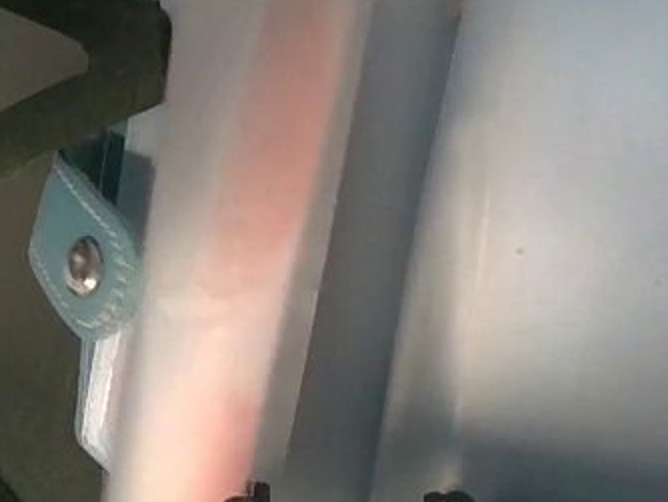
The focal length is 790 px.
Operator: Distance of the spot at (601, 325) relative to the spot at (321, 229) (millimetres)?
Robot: approx. 36mm
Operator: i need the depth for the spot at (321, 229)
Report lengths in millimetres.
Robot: approx. 99mm
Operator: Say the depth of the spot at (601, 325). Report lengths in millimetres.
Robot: approx. 80mm
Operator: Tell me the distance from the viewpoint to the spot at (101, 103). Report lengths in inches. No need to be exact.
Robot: approx. 5in
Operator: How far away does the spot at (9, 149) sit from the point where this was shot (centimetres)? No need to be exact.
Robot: approx. 14cm
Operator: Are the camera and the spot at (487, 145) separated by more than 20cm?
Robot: no
